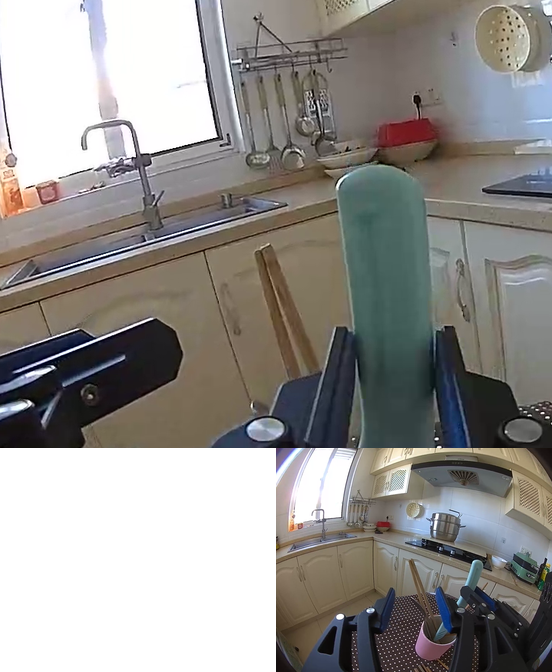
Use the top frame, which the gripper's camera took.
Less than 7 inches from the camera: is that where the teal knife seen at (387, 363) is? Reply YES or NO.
YES

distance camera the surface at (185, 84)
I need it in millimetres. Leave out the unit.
1777

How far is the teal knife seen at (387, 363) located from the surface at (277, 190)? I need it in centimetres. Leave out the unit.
164.7

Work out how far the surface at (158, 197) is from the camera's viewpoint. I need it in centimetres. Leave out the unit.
158.1

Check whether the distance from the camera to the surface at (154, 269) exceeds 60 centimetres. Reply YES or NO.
YES

